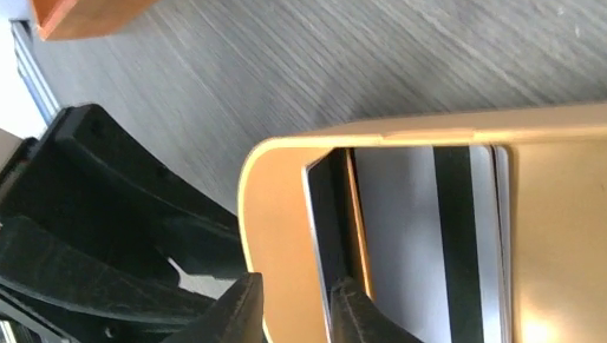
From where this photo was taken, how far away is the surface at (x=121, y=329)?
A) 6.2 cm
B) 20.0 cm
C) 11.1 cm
B
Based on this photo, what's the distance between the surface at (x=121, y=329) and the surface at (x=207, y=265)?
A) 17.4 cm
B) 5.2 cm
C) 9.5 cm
B
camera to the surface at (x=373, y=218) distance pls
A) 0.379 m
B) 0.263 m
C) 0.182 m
C
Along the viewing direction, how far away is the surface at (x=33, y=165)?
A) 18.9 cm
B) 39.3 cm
A
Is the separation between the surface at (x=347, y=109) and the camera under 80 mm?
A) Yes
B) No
B
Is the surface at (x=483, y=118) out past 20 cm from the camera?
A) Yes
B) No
B
